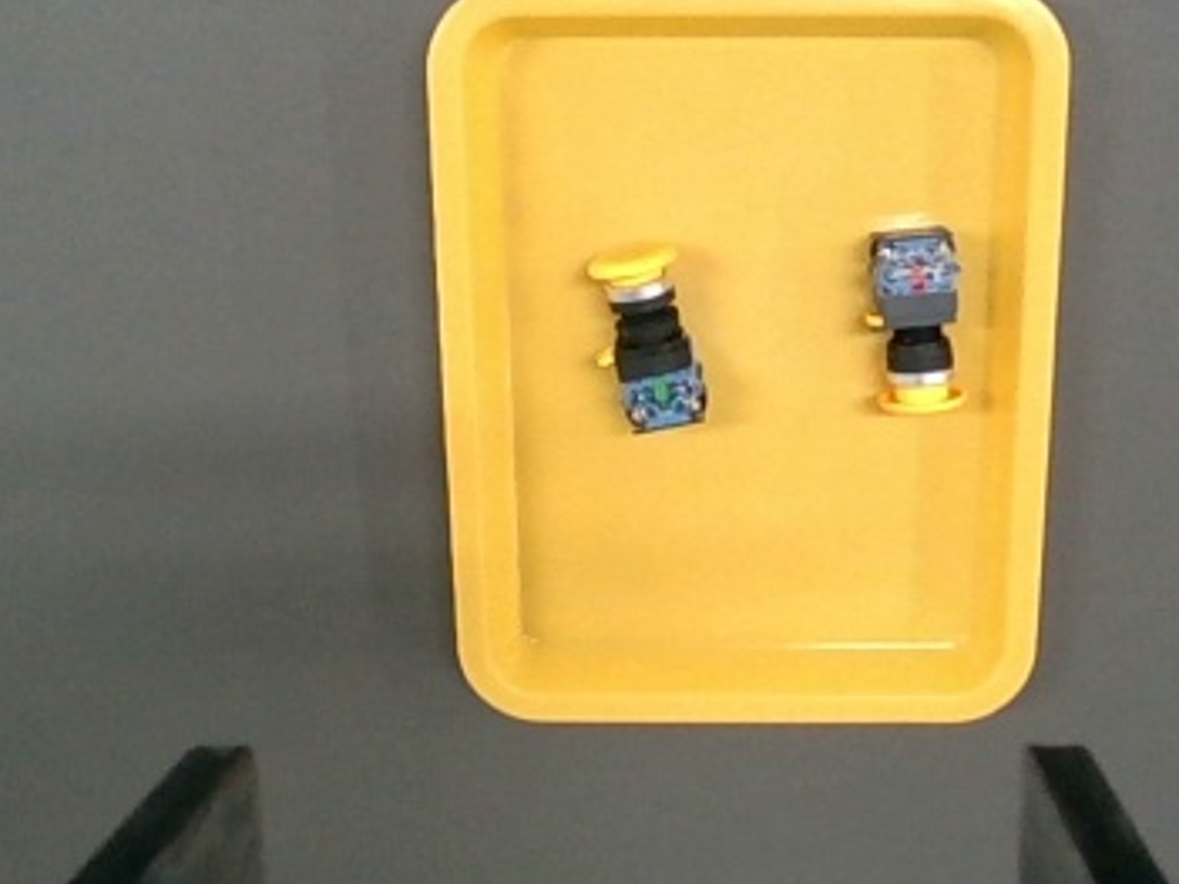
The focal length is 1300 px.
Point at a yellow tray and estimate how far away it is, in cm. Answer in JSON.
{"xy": [807, 556], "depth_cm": 61.1}
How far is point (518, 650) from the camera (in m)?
0.614
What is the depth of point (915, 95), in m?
0.563
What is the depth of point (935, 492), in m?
0.602
